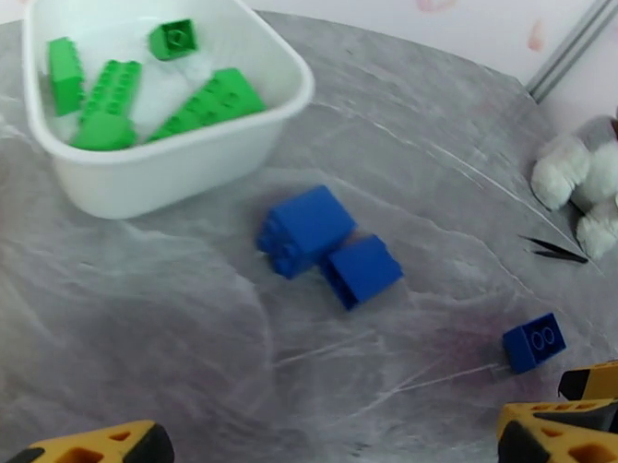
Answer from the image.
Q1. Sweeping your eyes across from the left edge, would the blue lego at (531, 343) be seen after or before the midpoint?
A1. after

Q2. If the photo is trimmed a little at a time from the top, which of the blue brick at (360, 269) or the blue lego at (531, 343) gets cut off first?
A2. the blue brick

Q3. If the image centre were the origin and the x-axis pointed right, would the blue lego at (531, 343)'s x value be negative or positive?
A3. positive

